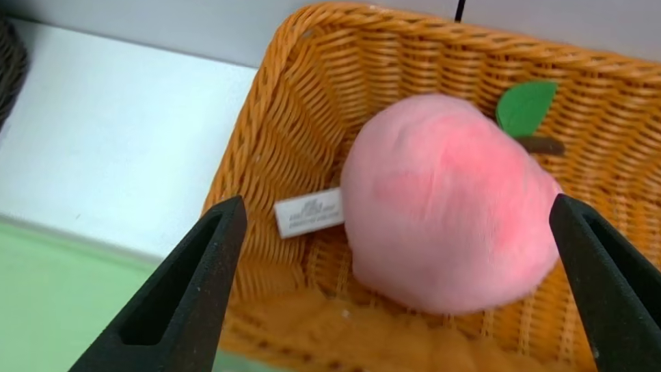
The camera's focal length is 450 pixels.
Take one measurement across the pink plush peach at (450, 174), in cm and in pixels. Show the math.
Actual span ≈ 11.2 cm
Edge pixels: (445, 313), (454, 98)
Apparent span = √((454 - 445)² + (313 - 98)²) = 215 px
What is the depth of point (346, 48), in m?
0.27
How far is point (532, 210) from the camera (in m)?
0.21
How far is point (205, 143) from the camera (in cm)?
34.1
